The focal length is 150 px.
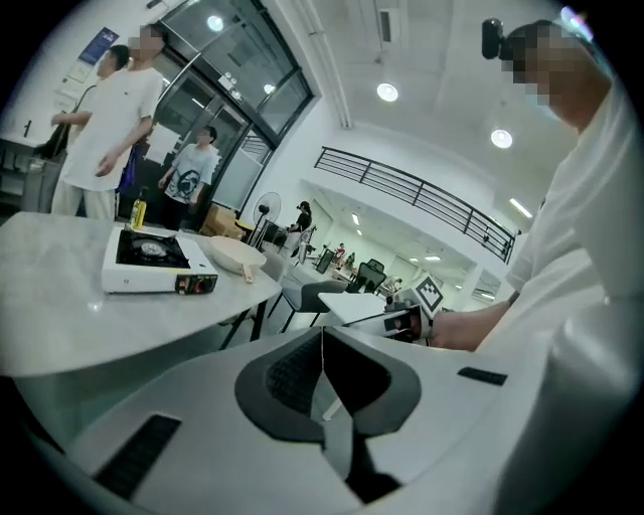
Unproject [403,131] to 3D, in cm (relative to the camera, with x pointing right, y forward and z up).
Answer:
(220.9, 315.4, 338.9)

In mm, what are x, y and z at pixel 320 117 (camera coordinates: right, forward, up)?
(-27, 3289, 3772)

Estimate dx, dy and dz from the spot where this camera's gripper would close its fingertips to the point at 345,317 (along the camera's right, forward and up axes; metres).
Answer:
(0.126, 0.694, -0.288)

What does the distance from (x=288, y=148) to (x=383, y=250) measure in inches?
178.98

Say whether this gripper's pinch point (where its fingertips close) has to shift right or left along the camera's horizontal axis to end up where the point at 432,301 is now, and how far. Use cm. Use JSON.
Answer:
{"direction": "right", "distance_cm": 19.7}

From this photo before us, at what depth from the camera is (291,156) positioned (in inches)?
131.47

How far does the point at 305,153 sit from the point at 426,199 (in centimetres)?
331.6

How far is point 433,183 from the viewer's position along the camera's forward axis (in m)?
3.03

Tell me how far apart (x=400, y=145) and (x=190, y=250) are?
4.90m

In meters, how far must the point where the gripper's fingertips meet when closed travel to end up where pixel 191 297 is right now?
0.48

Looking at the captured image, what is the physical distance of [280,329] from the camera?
1.50m

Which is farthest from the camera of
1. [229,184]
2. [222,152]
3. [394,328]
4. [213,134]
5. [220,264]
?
[229,184]

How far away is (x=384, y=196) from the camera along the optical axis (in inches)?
135.97

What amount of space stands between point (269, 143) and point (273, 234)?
2201mm

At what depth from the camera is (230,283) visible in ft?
1.87

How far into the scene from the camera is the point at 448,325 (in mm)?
233

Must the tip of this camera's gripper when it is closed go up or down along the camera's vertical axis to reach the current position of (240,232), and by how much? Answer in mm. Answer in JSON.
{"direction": "up", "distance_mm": 490}

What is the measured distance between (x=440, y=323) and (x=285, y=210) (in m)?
4.30

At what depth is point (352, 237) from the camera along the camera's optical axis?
19.110 ft

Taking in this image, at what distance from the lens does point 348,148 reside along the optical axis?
149.79 inches

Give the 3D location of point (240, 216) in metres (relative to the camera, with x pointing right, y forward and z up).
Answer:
(-1.923, 3.341, 0.938)

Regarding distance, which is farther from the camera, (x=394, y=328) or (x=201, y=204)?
(x=201, y=204)

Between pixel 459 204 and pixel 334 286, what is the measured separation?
3.84 m

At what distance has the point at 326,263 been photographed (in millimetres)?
5259

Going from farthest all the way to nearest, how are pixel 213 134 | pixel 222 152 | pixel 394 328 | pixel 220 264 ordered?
pixel 222 152
pixel 213 134
pixel 220 264
pixel 394 328

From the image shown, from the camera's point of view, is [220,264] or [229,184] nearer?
[220,264]

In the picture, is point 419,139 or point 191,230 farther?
point 419,139
